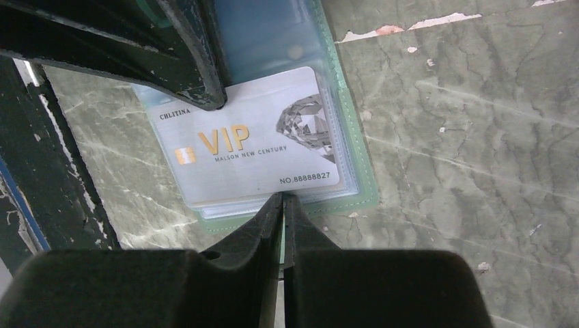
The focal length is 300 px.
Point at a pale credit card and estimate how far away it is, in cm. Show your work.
Position in the image: (248, 149)
Endpoints: (230, 87), (258, 194)
Apparent size = sqrt((258 - 230)^2 + (194 - 87)^2) = 111 px
True size: about 5.5 cm
Distance = focal length * true size / apparent size = 300 * 5.5 / 111 = 14.9 cm
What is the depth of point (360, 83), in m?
0.128
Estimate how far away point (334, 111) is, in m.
0.132
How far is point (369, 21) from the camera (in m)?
0.118
